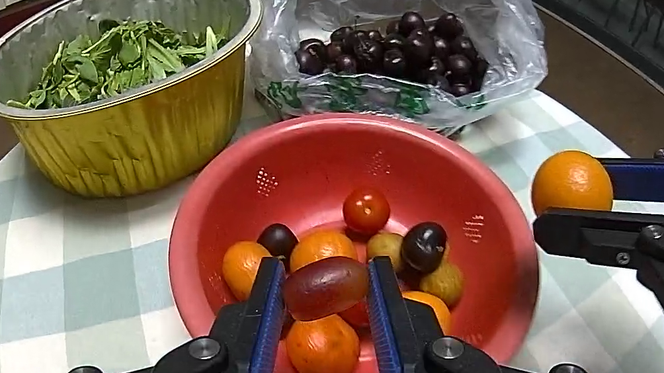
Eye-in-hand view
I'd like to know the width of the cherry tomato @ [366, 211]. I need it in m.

0.030

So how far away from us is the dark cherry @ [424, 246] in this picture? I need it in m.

0.222

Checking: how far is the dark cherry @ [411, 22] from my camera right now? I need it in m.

0.411

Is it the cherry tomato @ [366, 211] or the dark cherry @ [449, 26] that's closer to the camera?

cherry tomato

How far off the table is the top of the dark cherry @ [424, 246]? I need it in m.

0.045

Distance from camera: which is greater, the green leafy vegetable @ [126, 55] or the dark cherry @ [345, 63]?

dark cherry

